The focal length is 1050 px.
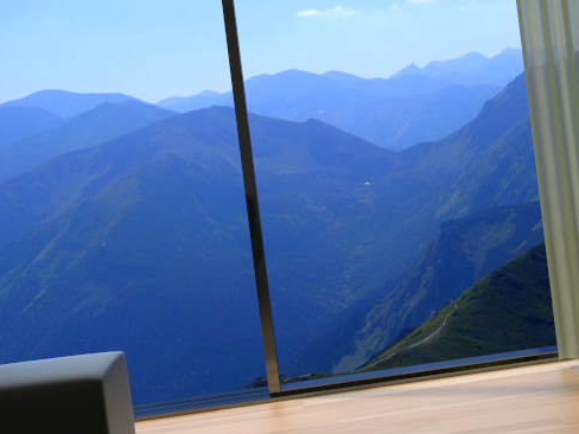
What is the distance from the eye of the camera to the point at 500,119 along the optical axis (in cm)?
998

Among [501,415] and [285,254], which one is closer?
[501,415]

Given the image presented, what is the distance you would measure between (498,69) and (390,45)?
1.08 metres

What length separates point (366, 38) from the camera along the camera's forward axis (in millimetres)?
10145

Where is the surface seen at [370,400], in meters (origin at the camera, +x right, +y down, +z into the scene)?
(0.30, 0.67, 3.90)

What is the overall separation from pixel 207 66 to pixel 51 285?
2.48 metres

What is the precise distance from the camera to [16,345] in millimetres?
9864

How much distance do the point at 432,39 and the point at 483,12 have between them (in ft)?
1.83

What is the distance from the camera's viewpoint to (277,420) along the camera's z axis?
381 centimetres

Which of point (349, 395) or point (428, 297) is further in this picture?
point (428, 297)

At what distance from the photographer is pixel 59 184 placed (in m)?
9.97

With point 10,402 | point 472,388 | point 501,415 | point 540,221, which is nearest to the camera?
point 10,402

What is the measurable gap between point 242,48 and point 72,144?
5.98ft

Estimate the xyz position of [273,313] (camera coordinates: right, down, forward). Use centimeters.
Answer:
(-15, 93, 1032)

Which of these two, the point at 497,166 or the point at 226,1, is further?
the point at 497,166

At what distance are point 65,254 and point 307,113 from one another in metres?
2.61

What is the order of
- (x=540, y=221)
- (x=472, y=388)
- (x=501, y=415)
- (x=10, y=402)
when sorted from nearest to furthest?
1. (x=10, y=402)
2. (x=501, y=415)
3. (x=472, y=388)
4. (x=540, y=221)

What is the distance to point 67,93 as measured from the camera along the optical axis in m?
9.96

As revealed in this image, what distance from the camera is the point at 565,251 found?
392 centimetres

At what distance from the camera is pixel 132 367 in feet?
33.4

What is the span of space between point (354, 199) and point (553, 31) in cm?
638

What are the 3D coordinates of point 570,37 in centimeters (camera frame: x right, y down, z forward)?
(107, -68, 391)

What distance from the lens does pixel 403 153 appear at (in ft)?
33.4
